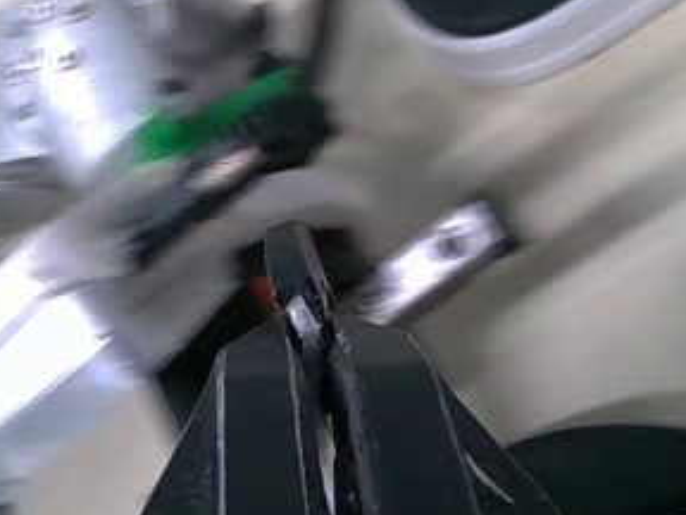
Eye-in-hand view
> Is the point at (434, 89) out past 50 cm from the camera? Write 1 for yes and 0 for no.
0
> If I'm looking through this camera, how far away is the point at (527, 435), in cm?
20.8 cm
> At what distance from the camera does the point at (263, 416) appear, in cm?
7.6 cm
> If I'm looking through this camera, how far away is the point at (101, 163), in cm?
20.2 cm
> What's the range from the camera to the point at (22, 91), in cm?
22.0 cm
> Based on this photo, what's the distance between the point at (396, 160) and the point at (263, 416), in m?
0.189 m
